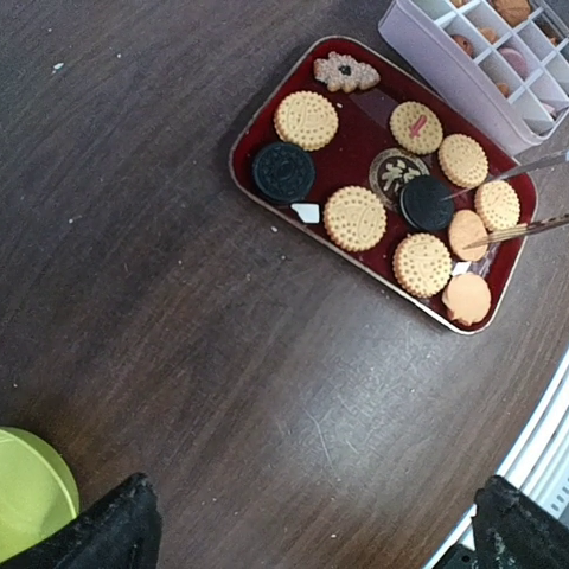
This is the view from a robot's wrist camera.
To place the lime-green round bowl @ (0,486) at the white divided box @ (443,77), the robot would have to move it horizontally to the right in the image.
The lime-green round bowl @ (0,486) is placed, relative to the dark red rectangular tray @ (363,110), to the left in this shot.
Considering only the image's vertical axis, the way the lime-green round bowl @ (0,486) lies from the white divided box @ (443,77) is down.
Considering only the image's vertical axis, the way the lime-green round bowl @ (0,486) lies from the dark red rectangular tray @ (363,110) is down.
